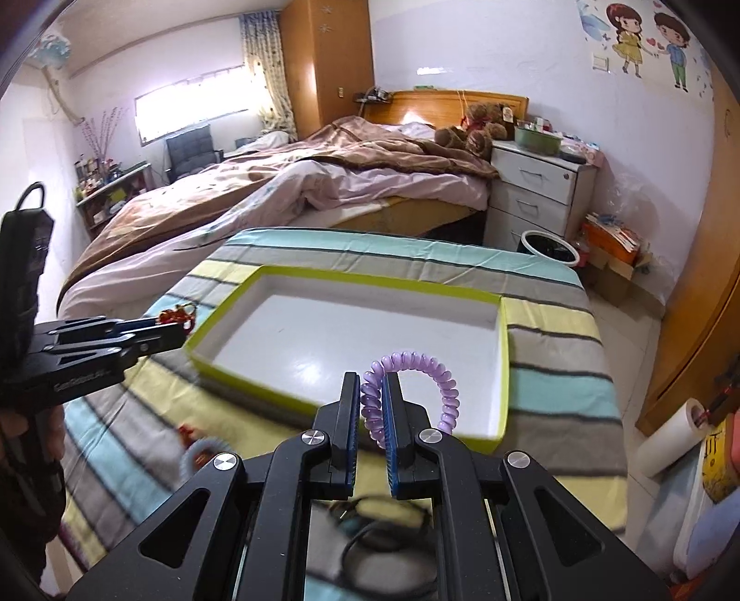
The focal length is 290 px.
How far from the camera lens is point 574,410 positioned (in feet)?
0.606

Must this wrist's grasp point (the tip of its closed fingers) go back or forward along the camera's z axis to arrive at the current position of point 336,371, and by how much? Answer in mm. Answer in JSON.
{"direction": "forward", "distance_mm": 114}

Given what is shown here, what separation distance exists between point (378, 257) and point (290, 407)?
0.240 m

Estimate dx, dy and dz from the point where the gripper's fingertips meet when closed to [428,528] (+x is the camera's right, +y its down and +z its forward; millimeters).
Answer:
(38, 103, 11)

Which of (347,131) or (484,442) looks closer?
(484,442)

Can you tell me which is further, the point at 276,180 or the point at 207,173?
the point at 207,173

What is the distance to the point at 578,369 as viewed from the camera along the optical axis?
0.707ft

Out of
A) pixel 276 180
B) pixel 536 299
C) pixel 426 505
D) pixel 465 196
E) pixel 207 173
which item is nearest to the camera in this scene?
pixel 426 505

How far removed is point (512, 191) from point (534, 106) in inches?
26.73

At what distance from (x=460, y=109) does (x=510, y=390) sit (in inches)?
70.66

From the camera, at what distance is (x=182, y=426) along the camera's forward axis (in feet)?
0.612

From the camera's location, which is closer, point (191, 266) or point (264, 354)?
point (264, 354)

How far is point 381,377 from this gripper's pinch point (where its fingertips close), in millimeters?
8

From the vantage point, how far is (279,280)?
337 millimetres

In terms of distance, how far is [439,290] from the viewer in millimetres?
278

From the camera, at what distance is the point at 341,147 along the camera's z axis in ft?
5.242

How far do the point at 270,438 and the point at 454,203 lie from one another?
1.089 meters

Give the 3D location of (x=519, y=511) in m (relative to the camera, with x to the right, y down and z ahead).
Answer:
(0.033, 0.044, 0.044)

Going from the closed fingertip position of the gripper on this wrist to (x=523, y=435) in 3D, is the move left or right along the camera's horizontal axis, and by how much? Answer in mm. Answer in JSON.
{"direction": "right", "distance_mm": 118}

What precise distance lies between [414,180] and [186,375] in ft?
3.051

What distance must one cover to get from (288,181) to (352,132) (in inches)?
51.51

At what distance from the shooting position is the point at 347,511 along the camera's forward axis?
0.505 feet

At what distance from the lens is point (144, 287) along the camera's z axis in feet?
1.791

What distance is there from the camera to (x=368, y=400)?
121 millimetres

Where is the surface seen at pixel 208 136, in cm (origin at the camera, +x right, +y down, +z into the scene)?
(-146.1, -160.3, 195.1)

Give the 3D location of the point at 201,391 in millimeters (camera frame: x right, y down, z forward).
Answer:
(-158, 77, 230)

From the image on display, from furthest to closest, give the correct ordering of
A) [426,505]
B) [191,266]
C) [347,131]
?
[347,131], [191,266], [426,505]
